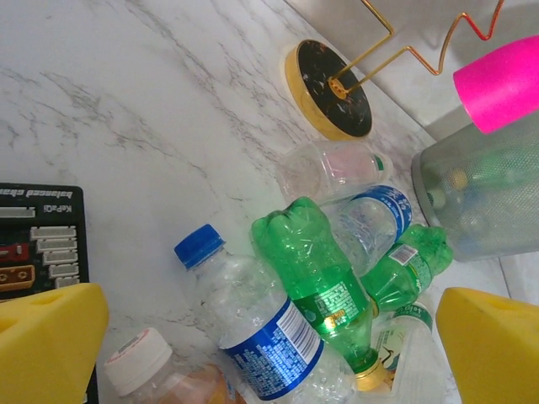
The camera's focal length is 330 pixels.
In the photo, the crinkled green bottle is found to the right of the gripper.
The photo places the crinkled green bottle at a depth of 24.7 cm.
